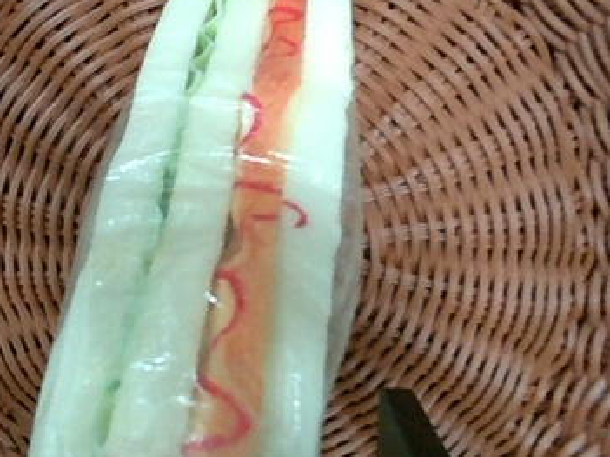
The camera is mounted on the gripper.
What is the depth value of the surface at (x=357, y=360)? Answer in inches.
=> 8.9 in
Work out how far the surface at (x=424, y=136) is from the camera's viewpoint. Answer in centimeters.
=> 21.0 cm
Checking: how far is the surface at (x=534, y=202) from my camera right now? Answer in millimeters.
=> 216 mm
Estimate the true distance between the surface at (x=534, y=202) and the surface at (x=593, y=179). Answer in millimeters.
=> 20 mm
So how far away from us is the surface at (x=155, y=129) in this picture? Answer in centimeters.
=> 14.5 cm
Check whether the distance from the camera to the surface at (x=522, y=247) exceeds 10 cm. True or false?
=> true
